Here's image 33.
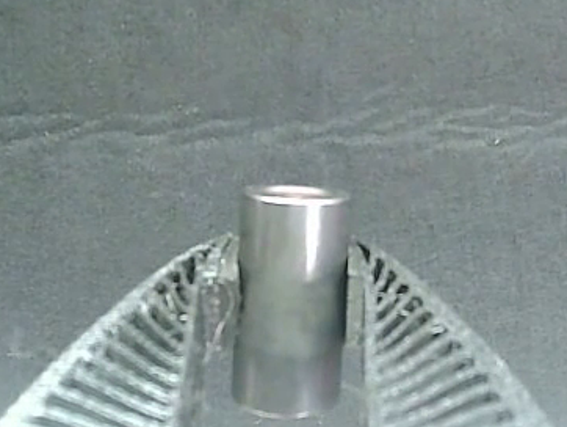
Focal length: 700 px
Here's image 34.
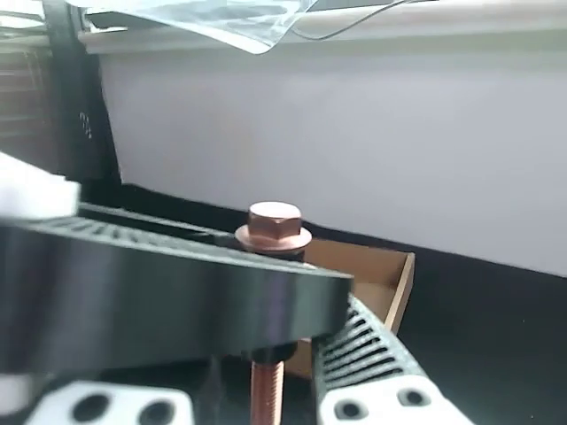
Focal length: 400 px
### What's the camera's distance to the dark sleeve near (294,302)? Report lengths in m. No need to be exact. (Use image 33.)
Approx. 0.13 metres

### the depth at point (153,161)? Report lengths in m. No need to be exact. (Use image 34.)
Approx. 0.70 metres

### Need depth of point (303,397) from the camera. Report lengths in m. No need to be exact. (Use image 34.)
Approx. 0.29 metres

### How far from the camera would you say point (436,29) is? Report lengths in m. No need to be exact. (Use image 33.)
Approx. 0.29 metres

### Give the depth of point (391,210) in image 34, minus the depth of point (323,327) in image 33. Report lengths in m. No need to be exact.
0.38 metres

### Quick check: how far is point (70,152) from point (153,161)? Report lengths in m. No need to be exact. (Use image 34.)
Approx. 0.15 metres

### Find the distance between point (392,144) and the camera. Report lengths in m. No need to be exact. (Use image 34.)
Approx. 0.48 metres

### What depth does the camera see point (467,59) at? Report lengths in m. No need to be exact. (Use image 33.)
Approx. 0.29 metres

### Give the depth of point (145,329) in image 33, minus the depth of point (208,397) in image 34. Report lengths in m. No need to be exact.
0.03 metres

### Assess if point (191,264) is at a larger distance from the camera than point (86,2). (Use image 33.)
No

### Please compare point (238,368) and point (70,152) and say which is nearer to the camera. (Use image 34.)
Point (238,368)

